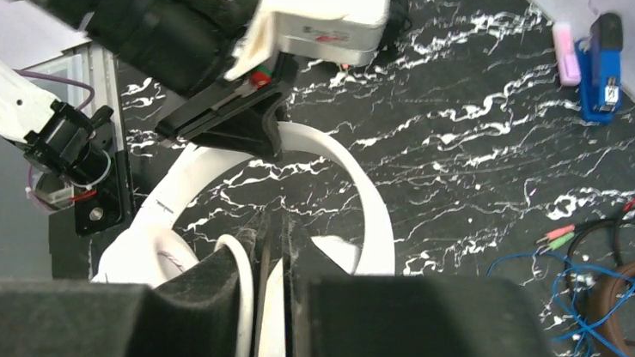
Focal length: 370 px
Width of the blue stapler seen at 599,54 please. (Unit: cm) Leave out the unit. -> 5.1
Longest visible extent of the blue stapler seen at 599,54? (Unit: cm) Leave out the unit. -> 15.0
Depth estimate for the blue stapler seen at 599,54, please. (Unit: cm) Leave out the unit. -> 49.1
